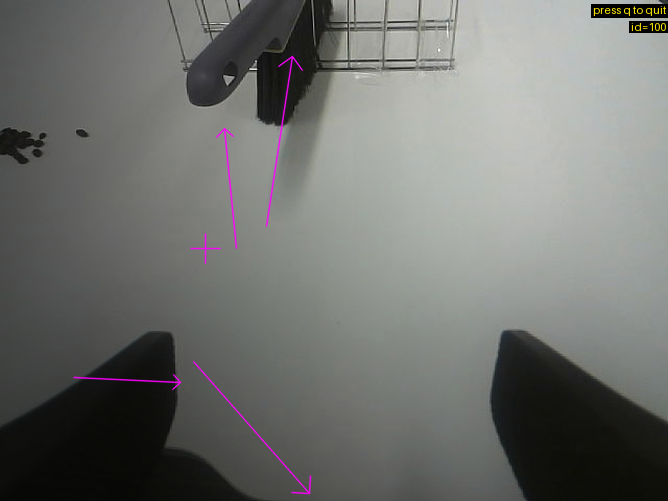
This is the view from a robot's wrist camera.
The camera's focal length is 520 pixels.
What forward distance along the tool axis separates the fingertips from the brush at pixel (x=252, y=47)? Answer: About 31.4 centimeters
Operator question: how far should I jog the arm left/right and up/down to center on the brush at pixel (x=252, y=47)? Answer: 5.5 centimeters to the left, 6.2 centimeters up
